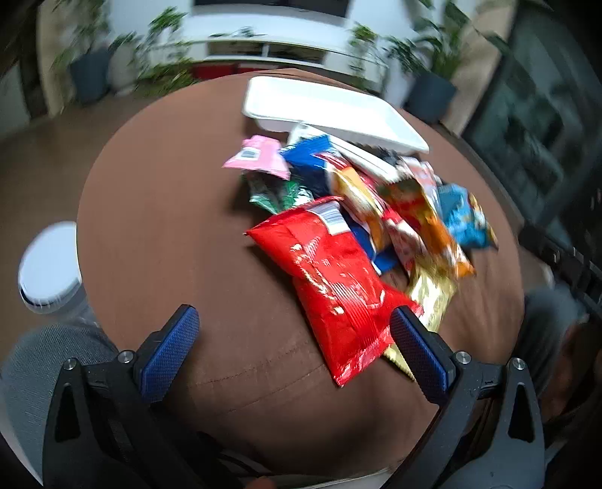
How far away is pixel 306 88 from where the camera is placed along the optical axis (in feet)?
1.453

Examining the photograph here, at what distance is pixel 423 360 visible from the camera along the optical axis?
76mm

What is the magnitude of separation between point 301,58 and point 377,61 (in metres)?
0.800

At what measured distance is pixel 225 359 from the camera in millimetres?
161

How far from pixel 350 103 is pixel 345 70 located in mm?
2115

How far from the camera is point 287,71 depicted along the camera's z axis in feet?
1.946

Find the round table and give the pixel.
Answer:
(158,211)

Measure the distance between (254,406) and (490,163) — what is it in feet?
11.871

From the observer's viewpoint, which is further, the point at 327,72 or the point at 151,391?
the point at 327,72

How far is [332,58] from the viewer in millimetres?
1827

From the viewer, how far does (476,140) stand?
7.554ft

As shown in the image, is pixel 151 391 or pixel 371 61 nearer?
pixel 151 391

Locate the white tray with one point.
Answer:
(327, 109)

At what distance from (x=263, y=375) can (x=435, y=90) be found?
2.938 meters

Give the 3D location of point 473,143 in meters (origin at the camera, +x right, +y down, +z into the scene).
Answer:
(2.474, -1.416, 2.372)

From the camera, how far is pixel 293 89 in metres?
0.444

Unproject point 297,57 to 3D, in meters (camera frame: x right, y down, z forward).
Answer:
(-0.001, -1.948, 1.864)

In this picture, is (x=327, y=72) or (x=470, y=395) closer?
(x=470, y=395)

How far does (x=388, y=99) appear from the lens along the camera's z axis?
6.946ft
